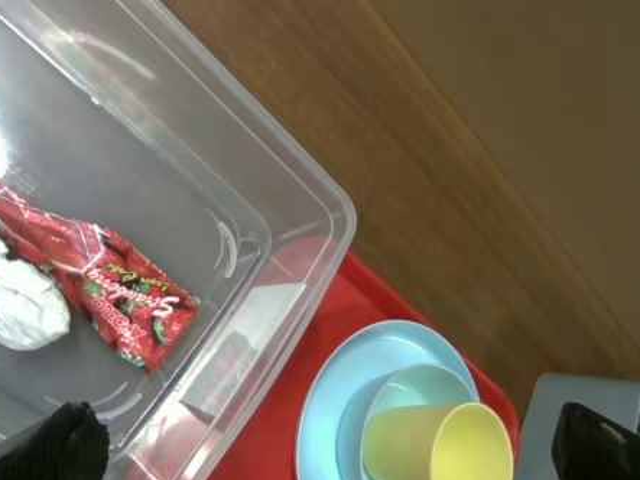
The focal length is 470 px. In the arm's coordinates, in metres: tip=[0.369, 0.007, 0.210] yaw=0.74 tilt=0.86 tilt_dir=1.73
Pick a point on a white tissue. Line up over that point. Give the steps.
White tissue: at (19, 311)
Going straight down, the gripper lands at: (125, 389)
Offset right in the image ≈ -0.058 m
Offset up in the image ≈ 0.038 m
Image right, in the arm's axes = (cos(yaw), sin(yaw)) = (cos(0.74), sin(0.74)) = (0.738, 0.674)
Image up, in the arm's axes = (-sin(yaw), cos(yaw)) = (-0.674, 0.738)
Move = offset right · image right + offset up · image up = -0.058 · (0.738, 0.674) + 0.038 · (-0.674, 0.738) = (-0.068, -0.011) m
New position = tip + move = (0.369, 0.007) + (-0.068, -0.011) = (0.301, -0.004) m
Distance to move = √((-0.068)² + (-0.011)²) = 0.069 m
Lined up already (within 0.02 m)? 0.069 ≥ 0.02, so no
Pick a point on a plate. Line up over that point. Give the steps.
Plate: at (395, 344)
Going straight down, the gripper lands at: (125, 389)
Offset right in the image ≈ 0.203 m
Offset up in the image ≈ 0.034 m
Image right, in the arm's axes = (cos(yaw), sin(yaw)) = (cos(0.74), sin(0.74)) = (0.738, 0.674)
Image up, in the arm's axes = (-sin(yaw), cos(yaw)) = (-0.674, 0.738)
Move = offset right · image right + offset up · image up = 0.203 · (0.738, 0.674) + 0.034 · (-0.674, 0.738) = (0.127, 0.162) m
New position = tip + move = (0.369, 0.007) + (0.127, 0.162) = (0.496, 0.169) m
Distance to move = √(0.127² + 0.162²) = 0.206 m
Lined up already (within 0.02 m)? 0.206 ≥ 0.02, so no
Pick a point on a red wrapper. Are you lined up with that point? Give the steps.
Red wrapper: at (124, 295)
Going straight down, the gripper lands at: (125, 389)
Offset right in the image ≈ -0.008 m
Offset up in the image ≈ 0.053 m
Image right, in the arm's axes = (cos(yaw), sin(yaw)) = (cos(0.74), sin(0.74)) = (0.738, 0.674)
Image up, in the arm's axes = (-sin(yaw), cos(yaw)) = (-0.674, 0.738)
Move = offset right · image right + offset up · image up = -0.008 · (0.738, 0.674) + 0.053 · (-0.674, 0.738) = (-0.042, 0.034) m
New position = tip + move = (0.369, 0.007) + (-0.042, 0.034) = (0.327, 0.041) m
Distance to move = √((-0.042)² + 0.034²) = 0.054 m
Lined up (within 0.02 m)? 0.054 ≥ 0.02, so no
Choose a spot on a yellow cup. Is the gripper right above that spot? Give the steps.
Yellow cup: at (437, 446)
Going straight down, the gripper lands at: (125, 389)
Offset right in the image ≈ 0.160 m
Offset up in the image ≈ -0.031 m
Image right, in the arm's axes = (cos(yaw), sin(yaw)) = (cos(0.74), sin(0.74)) = (0.738, 0.674)
Image up, in the arm's axes = (-sin(yaw), cos(yaw)) = (-0.674, 0.738)
Move = offset right · image right + offset up · image up = 0.160 · (0.738, 0.674) + (-0.031) · (-0.674, 0.738) = (0.139, 0.085) m
New position = tip + move = (0.369, 0.007) + (0.139, 0.085) = (0.508, 0.092) m
Distance to move = √(0.139² + 0.085²) = 0.163 m
Lined up (within 0.02 m)? 0.163 ≥ 0.02, so no
